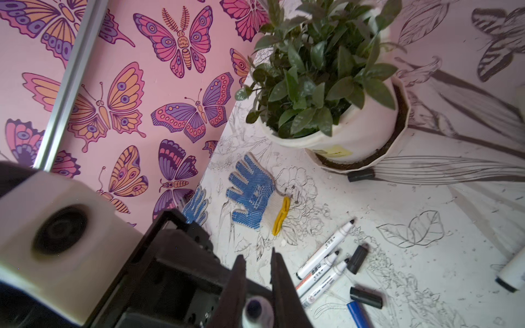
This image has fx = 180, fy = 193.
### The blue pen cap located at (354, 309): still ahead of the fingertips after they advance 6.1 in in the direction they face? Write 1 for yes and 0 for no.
0

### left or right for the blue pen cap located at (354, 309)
Right

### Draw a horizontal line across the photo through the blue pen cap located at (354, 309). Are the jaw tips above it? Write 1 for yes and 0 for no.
1

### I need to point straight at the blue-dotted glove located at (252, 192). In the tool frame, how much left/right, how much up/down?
0.3 in to the left and 6.8 in down

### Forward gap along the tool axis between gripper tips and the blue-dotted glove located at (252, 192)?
Roughly 11.7 in

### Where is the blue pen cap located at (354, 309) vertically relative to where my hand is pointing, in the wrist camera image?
7.0 in down

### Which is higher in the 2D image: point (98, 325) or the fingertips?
The fingertips

